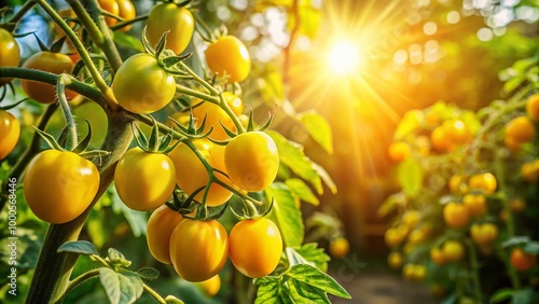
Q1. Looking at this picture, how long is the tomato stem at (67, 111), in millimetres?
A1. approximately 31 mm

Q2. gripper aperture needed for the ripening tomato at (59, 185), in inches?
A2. approximately 1.3 in

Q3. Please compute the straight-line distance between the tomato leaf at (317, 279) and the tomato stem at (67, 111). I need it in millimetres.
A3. approximately 139 mm

